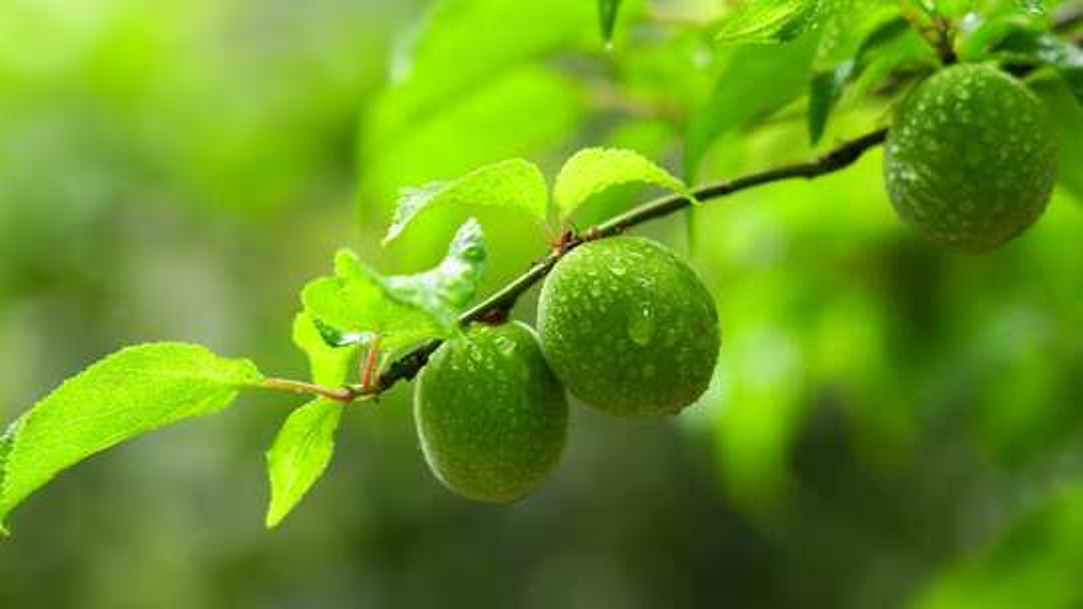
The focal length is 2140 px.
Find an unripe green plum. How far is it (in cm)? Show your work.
Position in the image: (971, 159)
Endpoints: (961, 249), (979, 65)
Size in pixels = sqrt((979 - 961)^2 + (249 - 65)^2) = 185 px
True size ≈ 3.2 cm
Distance from the camera = focal length * true size / size in pixels = 2140 * 3.2 / 185 = 37.0 cm
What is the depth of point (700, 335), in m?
0.356
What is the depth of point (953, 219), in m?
0.369
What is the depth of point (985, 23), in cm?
39.3
